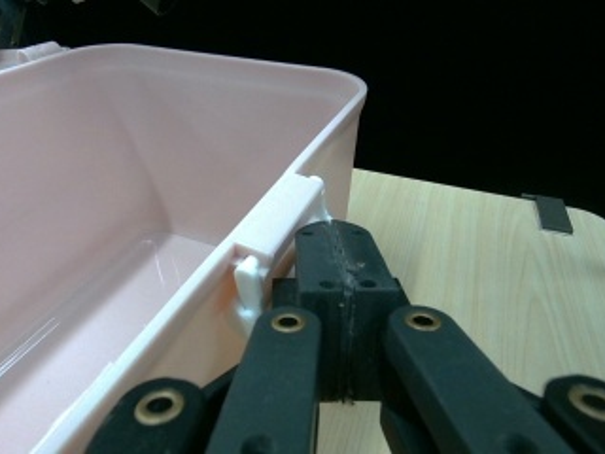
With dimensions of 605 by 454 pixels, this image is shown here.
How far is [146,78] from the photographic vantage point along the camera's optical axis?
0.23 meters

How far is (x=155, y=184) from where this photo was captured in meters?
0.28

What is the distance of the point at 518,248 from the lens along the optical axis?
29.0 cm

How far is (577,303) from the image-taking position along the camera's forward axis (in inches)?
9.89

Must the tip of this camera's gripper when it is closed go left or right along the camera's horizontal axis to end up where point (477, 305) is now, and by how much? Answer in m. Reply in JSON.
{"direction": "right", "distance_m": 0.098}

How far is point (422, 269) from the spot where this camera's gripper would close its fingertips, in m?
0.17

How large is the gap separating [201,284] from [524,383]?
19.8 centimetres

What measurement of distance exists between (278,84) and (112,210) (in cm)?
14.0

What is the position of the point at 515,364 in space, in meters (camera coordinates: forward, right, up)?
(0.218, 0.112, -0.073)

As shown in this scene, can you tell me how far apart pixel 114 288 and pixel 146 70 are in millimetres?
132

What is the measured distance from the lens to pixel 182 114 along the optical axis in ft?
0.78

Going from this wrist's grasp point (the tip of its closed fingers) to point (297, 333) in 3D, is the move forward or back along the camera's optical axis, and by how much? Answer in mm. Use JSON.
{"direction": "back", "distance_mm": 48}

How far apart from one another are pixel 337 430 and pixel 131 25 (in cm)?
109.0

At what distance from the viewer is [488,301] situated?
25.2 cm

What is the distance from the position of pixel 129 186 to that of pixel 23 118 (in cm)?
8.1

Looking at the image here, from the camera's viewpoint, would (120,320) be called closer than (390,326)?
No

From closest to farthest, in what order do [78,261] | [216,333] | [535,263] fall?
[216,333]
[78,261]
[535,263]

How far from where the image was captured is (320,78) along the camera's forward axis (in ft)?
0.65

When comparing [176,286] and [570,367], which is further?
[176,286]

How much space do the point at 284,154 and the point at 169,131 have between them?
0.07m

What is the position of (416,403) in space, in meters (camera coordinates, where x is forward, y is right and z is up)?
(0.059, 0.017, -0.026)

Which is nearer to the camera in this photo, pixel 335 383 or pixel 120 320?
pixel 335 383

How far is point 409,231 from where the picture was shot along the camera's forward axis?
0.30 metres

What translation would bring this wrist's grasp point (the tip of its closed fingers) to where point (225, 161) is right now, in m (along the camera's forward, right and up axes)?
(0.134, -0.054, 0.047)

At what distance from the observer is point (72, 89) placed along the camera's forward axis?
0.721 feet

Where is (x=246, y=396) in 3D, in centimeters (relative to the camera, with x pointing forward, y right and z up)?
(5.4, -0.7, -2.2)

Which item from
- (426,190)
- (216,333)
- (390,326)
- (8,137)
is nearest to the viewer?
(390,326)
